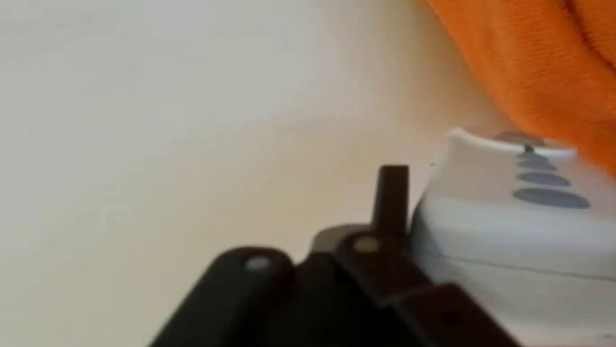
Operator: which is nearer, the spot at pixel (520, 116) or the white remote @ (550, 232)
Robot: Should be the white remote @ (550, 232).
Operator: the depth at the spot at pixel (303, 8)?
Robot: 14 inches.
Operator: Who is nearer to the camera, the spot at pixel (438, 264) or the spot at pixel (196, 331)?
Robot: Pretty sure it's the spot at pixel (196, 331).
Operator: Estimate how far from the lens the spot at pixel (293, 334) is.
Robot: Its depth is about 5 inches.
Operator: Give me the depth of the spot at pixel (512, 157).
Robot: It's 7 inches away.
Operator: Please tell me the depth of the spot at pixel (308, 17) as seen from the camera.
Robot: Depth: 14 inches.
